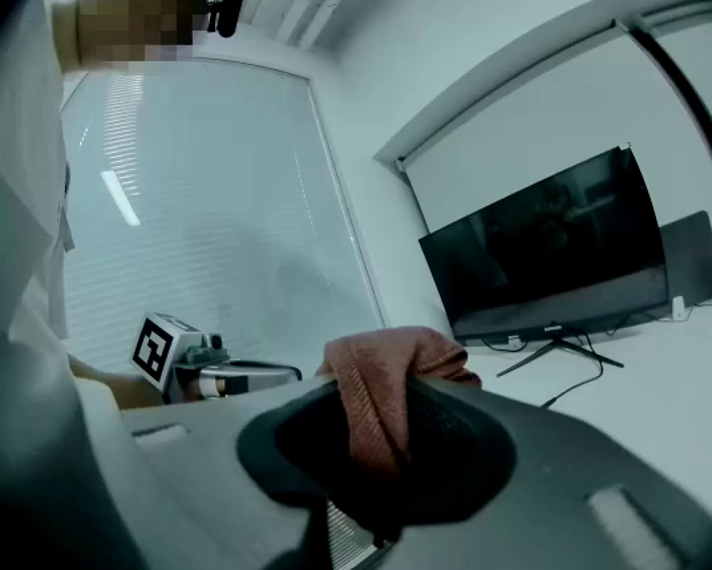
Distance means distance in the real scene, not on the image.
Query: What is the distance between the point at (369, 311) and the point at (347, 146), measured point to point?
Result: 790 millimeters or so.
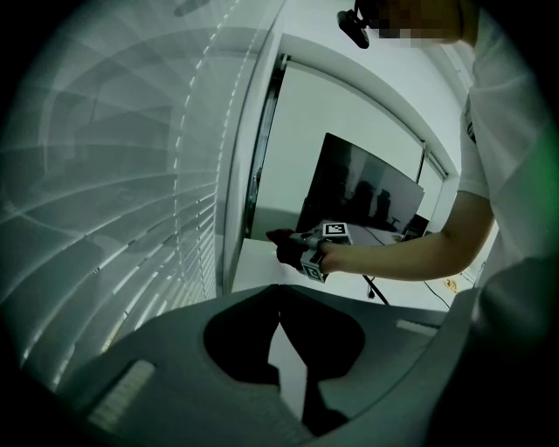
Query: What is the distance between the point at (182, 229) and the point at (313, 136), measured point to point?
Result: 727 millimeters or so.
